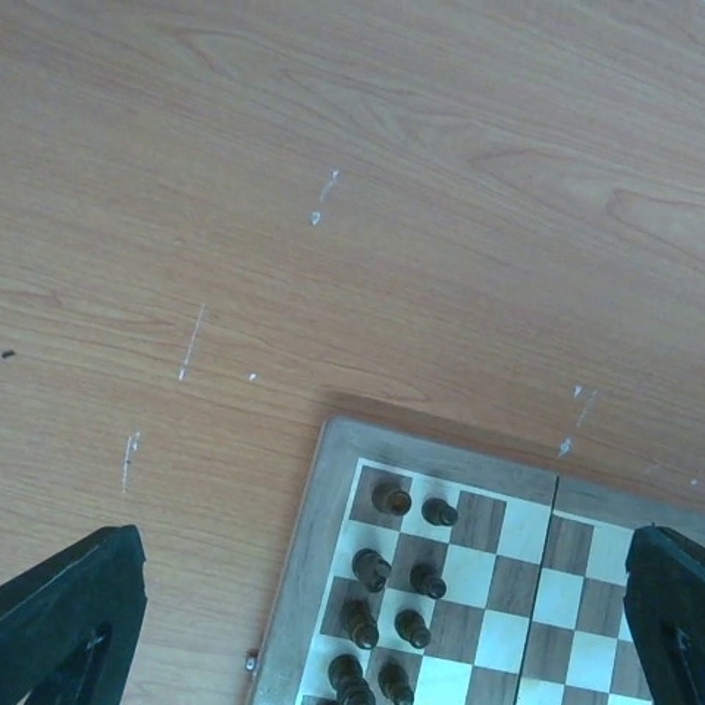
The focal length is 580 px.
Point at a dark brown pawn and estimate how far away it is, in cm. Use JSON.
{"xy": [409, 623], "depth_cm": 30.8}
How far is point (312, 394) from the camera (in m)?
0.346
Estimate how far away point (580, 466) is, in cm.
37.7
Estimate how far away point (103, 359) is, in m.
0.323
